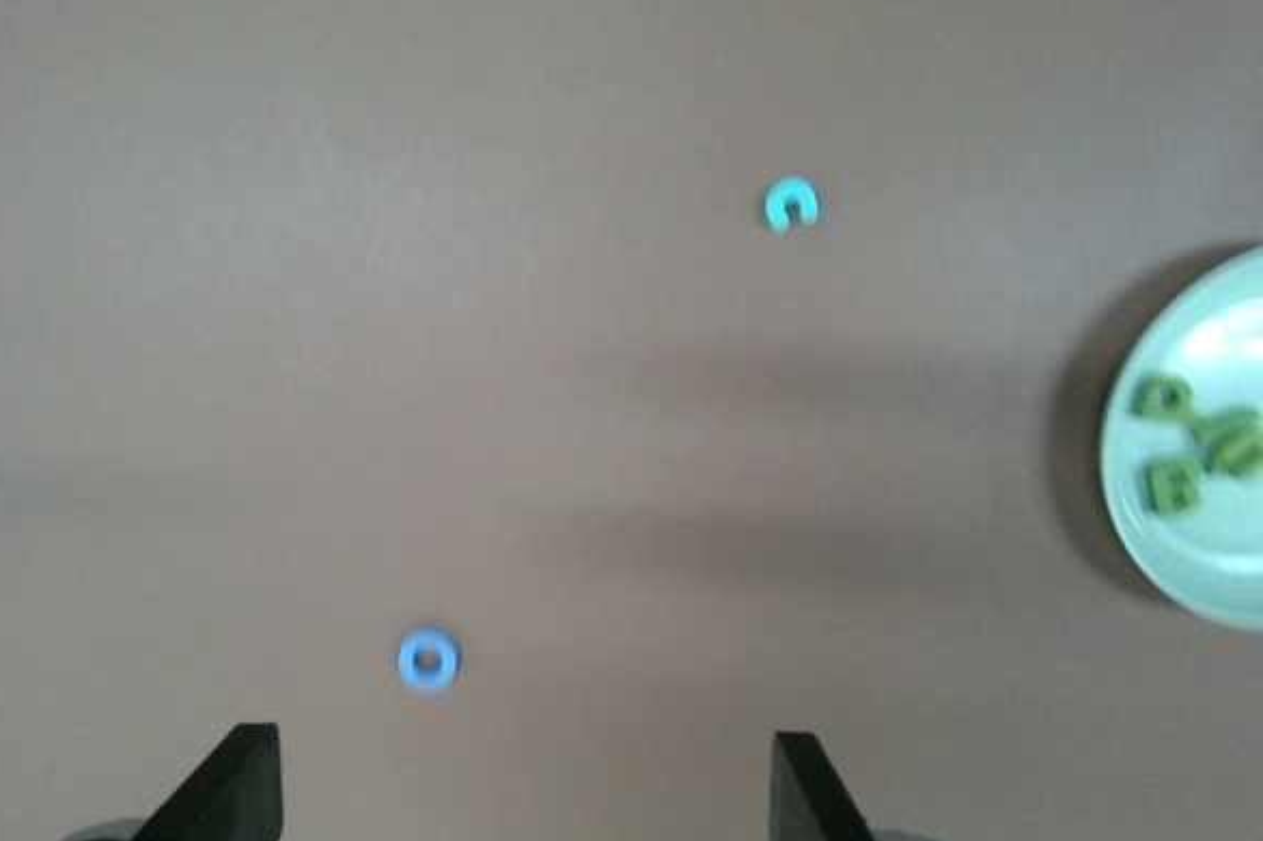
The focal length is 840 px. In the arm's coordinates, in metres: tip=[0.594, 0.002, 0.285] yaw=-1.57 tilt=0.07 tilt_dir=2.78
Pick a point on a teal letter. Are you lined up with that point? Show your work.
Teal letter: pixel (792, 205)
Where the gripper would land: (573, 490)
Offset right in the image ≈ 0.114 m
Offset up in the image ≈ 0.145 m
Image right, in the arm's axes = (cos(yaw), sin(yaw)) = (cos(-1.57), sin(-1.57)) = (0.001, -1.000)
Image up, in the arm's axes = (-sin(yaw), cos(yaw)) = (1.000, 0.001)
Move = offset right × image right + offset up × image up = 0.114 × (0.001, -1.000) + 0.145 × (1.000, 0.001) = (0.145, -0.114) m
Target = tip + move = (0.594, 0.002) + (0.145, -0.114) = (0.739, -0.112) m
Length of the move = √(0.145² + (-0.114)²) = 0.184 m
Lined up (within 0.02 m)? 0.184 ≥ 0.02, so no
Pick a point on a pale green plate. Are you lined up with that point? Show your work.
Pale green plate: pixel (1201, 557)
Where the gripper would land: (573, 490)
Offset right in the image ≈ 0.335 m
Offset up in the image ≈ -0.042 m
Image right, in the arm's axes = (cos(yaw), sin(yaw)) = (cos(-1.57), sin(-1.57)) = (0.001, -1.000)
Image up, in the arm's axes = (-sin(yaw), cos(yaw)) = (1.000, 0.001)
Move = offset right × image right + offset up × image up = 0.335 × (0.001, -1.000) + (-0.042) × (1.000, 0.001) = (-0.042, -0.335) m
Target = tip + move = (0.594, 0.002) + (-0.042, -0.335) = (0.552, -0.333) m
Length of the move = √((-0.042)² + (-0.335)²) = 0.338 m
Lined up (within 0.02 m)? 0.338 ≥ 0.02, so no
